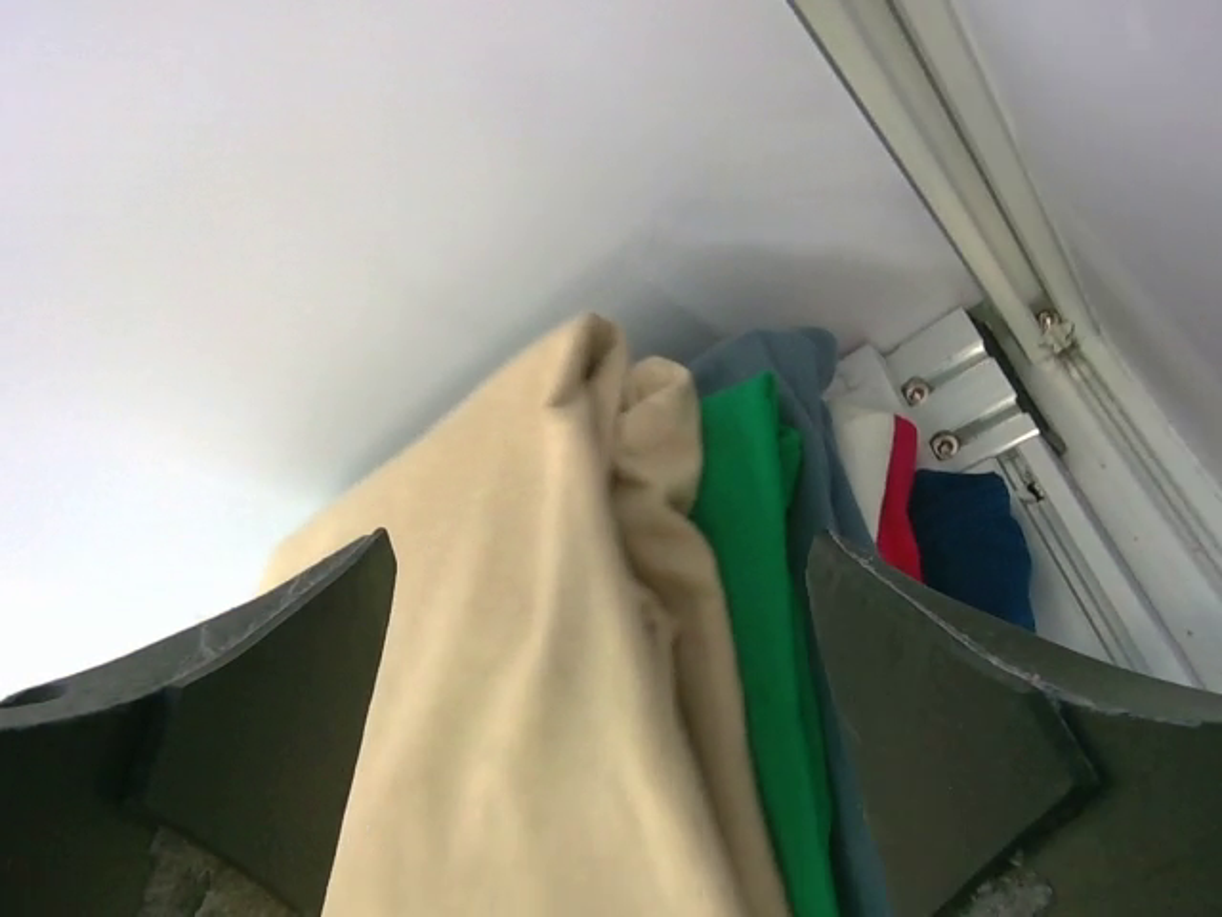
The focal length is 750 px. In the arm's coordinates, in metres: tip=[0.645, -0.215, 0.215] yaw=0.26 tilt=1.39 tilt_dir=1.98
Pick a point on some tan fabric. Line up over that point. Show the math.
Tan fabric: pixel (531, 784)
Going straight down, the gripper lands at: (771, 631)
Gap right in the image ≈ -0.060 m
Gap up in the image ≈ -0.036 m
Image right, in the arm's axes = (cos(yaw), sin(yaw)) = (cos(0.26), sin(0.26)) = (0.966, 0.257)
Image up, in the arm's axes = (-sin(yaw), cos(yaw)) = (-0.257, 0.966)
Move = gap right × image right + gap up × image up = -0.060 × (0.966, 0.257) + (-0.036) × (-0.257, 0.966) = (-0.049, -0.050) m
Goal = tip + move = (0.645, -0.215) + (-0.049, -0.050) = (0.596, -0.265) m
Distance to move = √((-0.049)² + (-0.050)²) = 0.070 m
Already lined up (within 0.02 m)? 0.070 ≥ 0.02, so no
